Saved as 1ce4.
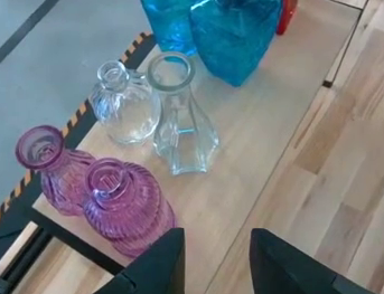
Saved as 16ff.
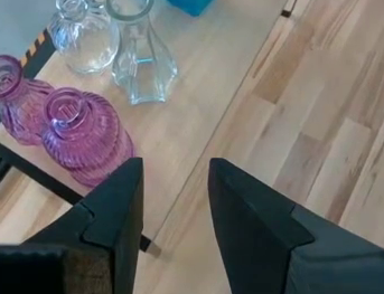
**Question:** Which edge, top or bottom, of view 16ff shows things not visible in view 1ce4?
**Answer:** Bottom.

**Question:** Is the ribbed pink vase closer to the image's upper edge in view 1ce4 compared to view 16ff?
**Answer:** No.

